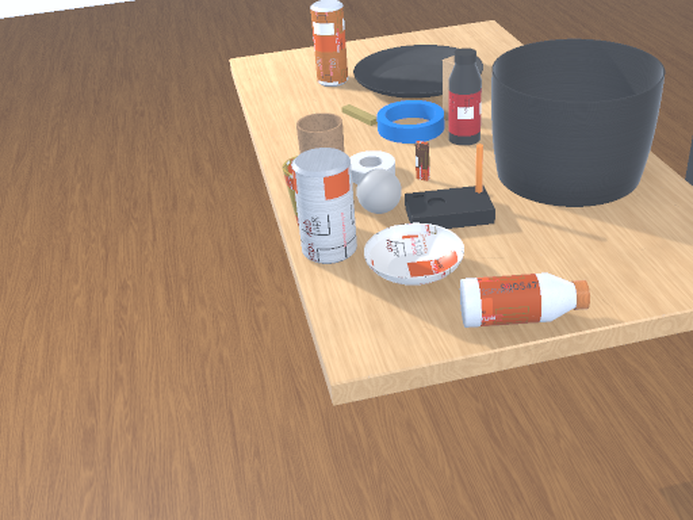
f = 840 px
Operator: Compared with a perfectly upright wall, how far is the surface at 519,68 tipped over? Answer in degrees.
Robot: 1 degree.
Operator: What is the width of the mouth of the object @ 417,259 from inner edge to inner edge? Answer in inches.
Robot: 4.3 inches.
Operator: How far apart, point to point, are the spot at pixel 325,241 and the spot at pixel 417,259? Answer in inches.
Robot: 4.3 inches.
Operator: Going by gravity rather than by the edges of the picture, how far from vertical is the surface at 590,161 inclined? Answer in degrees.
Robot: 4 degrees.
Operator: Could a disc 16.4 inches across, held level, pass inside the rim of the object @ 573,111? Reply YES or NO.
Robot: NO.
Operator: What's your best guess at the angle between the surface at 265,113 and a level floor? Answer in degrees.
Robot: 0 degrees.
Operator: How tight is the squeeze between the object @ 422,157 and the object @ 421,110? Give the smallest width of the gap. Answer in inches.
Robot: 4.0 inches.
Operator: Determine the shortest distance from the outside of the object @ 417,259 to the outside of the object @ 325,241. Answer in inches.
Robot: 0.9 inches.
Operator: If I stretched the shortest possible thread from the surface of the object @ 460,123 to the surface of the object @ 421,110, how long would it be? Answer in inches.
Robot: 0.6 inches.
